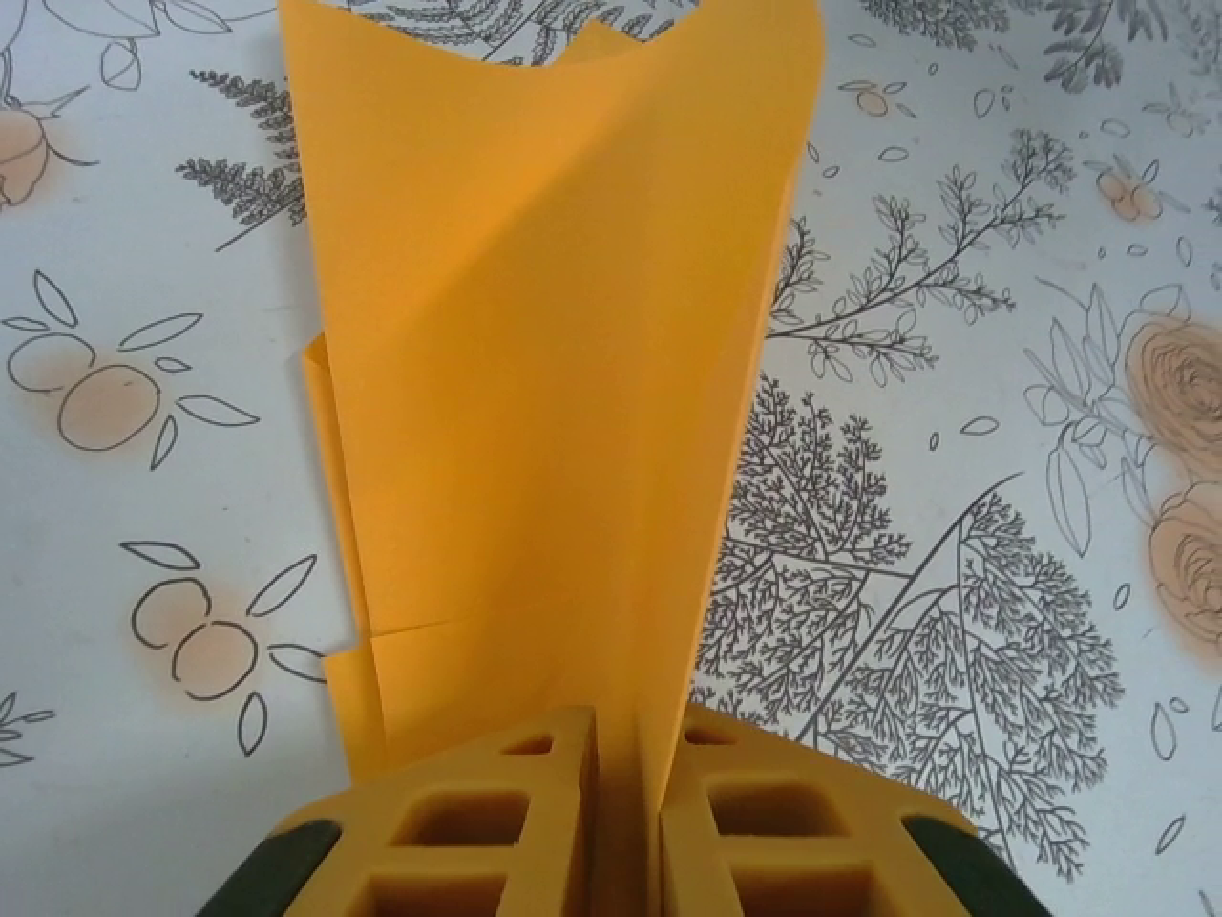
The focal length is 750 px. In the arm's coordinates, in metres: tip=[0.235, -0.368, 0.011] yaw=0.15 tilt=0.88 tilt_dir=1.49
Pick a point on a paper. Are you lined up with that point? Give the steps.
Paper: pixel (548, 243)
Spot straight below the gripper: (618, 738)
Gap right in the picture ~ -0.010 m
Gap up in the picture ~ 0.071 m
Picture right, in the arm's axes = (cos(yaw), sin(yaw)) = (cos(0.15), sin(0.15)) = (0.989, 0.149)
Picture up, in the arm's axes = (-sin(yaw), cos(yaw)) = (-0.149, 0.989)
Move = gap right * picture right + gap up * picture up = -0.010 * (0.989, 0.149) + 0.071 * (-0.149, 0.989) = (-0.020, 0.069) m
Goal = tip + move = (0.235, -0.368) + (-0.020, 0.069) = (0.215, -0.299) m
Distance to move = sqrt((-0.020)**2 + 0.069**2) = 0.072 m
Lined up (within 0.02 m)? 0.072 >= 0.02, so no
